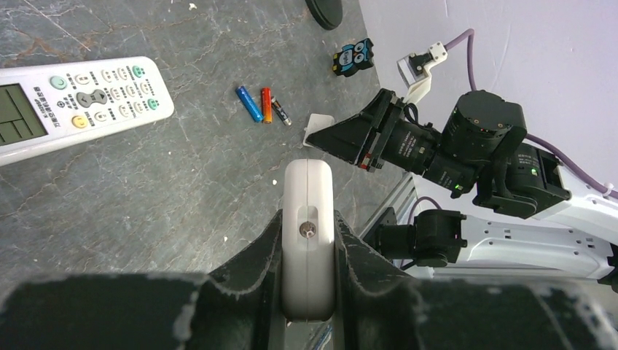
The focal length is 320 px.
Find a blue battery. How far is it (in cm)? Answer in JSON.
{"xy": [241, 91], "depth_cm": 34.4}
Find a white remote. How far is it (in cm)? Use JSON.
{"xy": [69, 102], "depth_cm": 19.4}
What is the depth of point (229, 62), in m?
0.343
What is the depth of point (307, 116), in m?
0.461
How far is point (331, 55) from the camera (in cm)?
55.6
